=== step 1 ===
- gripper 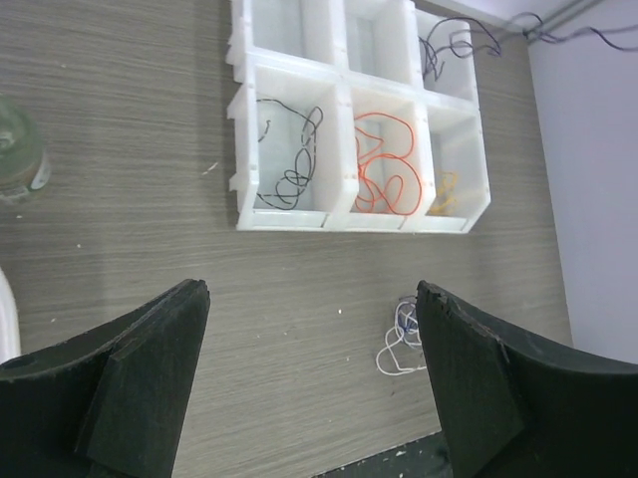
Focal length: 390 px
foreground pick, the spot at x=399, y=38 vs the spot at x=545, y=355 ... spot at x=545, y=355
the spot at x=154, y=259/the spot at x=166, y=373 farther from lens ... spot at x=154, y=259
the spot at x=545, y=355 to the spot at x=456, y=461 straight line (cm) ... 4.9
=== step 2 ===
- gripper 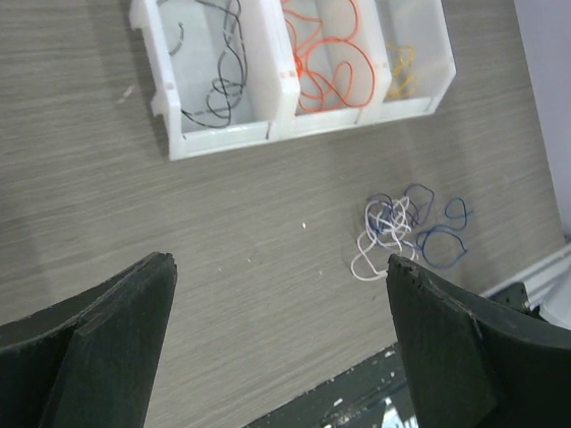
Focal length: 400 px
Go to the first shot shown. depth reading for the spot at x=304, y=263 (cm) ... 49.7
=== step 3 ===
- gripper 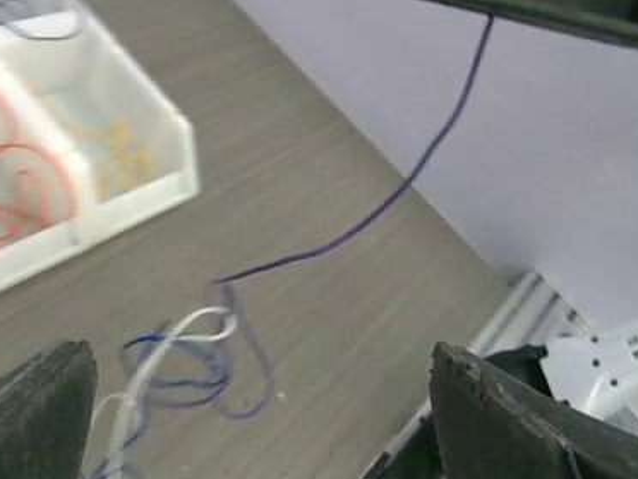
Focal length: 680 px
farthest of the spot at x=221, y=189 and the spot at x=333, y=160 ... spot at x=333, y=160
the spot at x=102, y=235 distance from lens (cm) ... 53.4
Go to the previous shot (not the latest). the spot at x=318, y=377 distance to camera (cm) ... 48.1
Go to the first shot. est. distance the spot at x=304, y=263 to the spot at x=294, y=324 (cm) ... 7.8
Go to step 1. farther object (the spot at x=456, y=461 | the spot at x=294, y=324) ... spot at x=294, y=324
